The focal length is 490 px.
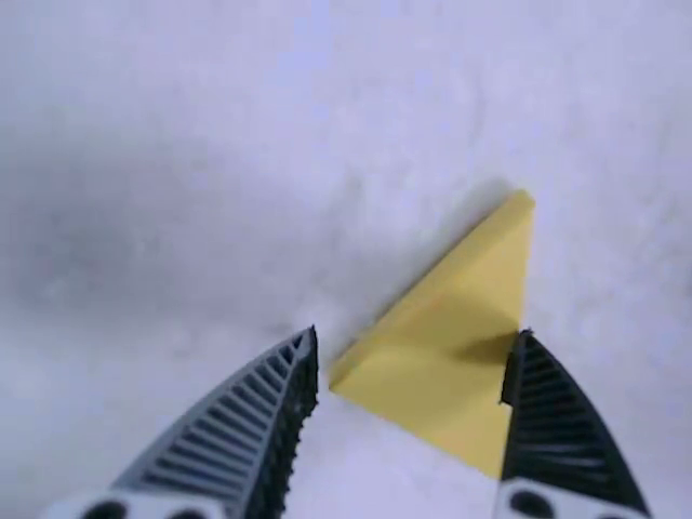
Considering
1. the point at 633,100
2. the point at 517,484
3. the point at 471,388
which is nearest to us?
the point at 517,484

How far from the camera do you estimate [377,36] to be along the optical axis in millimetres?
92

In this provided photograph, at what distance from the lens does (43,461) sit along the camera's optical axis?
156mm

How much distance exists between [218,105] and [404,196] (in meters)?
0.044

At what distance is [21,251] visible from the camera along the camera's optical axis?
114 millimetres

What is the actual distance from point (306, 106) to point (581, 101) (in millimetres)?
56

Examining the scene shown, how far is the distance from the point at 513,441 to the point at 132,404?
107 millimetres

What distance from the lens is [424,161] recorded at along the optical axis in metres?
0.106

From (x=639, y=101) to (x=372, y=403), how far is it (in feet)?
0.295

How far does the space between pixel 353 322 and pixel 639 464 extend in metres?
0.119

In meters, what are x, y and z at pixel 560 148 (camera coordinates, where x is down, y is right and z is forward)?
(-0.024, 0.046, 0.106)

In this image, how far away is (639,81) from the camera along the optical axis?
0.324 feet

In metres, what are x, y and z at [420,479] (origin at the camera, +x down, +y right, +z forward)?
(0.075, 0.025, 0.168)

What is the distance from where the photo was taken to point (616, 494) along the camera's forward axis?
0.255 ft

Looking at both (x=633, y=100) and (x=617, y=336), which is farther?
(x=617, y=336)

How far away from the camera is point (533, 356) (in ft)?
0.366

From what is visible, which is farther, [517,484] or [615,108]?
[615,108]

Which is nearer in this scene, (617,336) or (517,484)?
(517,484)

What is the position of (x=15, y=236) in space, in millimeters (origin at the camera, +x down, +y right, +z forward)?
(-5, -75, 112)

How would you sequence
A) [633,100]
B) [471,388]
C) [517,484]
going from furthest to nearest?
[471,388], [633,100], [517,484]

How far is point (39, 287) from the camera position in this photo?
11.9 cm

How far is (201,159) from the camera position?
10.4 centimetres

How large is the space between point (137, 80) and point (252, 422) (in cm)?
6.9
